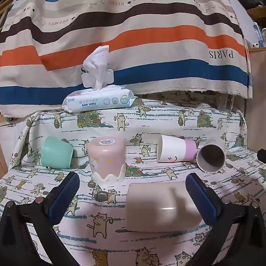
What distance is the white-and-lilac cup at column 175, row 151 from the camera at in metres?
roughly 0.324 m
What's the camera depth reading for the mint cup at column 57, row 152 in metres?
roughly 0.301 m
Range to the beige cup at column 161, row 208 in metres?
roughly 0.127 m
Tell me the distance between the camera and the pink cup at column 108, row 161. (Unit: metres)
roughly 0.240 m
